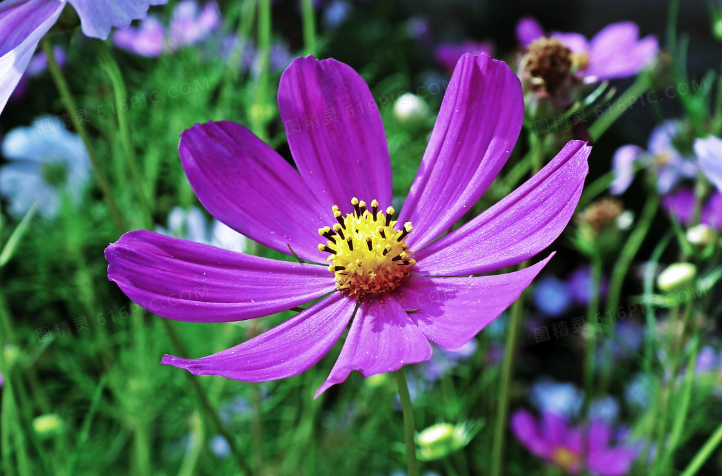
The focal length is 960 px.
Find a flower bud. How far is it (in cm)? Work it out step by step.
Position in the image: (443, 440)
Opposite edges: (419, 447), (478, 428)
Size in the image = √((478 − 419)² + (447 − 428)²) = 62 px
Real size ≈ 1.1 cm
Depth = focal length × real size / size in the image = 960 × 1.1 / 62 = 17.0 cm
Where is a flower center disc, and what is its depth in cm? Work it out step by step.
Position in the image: (367, 250)
Opposite edges: (351, 199), (386, 291)
Size in the image = √((386 − 351)² + (291 − 199)²) = 98 px
Real size ≈ 1.6 cm
Depth = focal length × real size / size in the image = 960 × 1.6 / 98 = 15.7 cm
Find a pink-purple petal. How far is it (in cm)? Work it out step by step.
Position in the image: (209, 280)
Opposite edges: (107, 267), (331, 291)
Size in the image = √((331 − 107)² + (291 − 267)²) = 225 px
Real size ≈ 3.4 cm
Depth = focal length × real size / size in the image = 960 × 3.4 / 225 = 14.5 cm
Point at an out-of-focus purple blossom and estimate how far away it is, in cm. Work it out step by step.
Position in the image: (600, 50)
Opposite edges: (516, 35), (653, 58)
Size in the image = √((653 − 516)² + (58 − 35)²) = 139 px
Real size ≈ 3.6 cm
Depth = focal length × real size / size in the image = 960 × 3.6 / 139 = 24.9 cm
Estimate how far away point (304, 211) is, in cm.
16.2
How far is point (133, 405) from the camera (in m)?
0.217
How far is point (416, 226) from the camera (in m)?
0.160
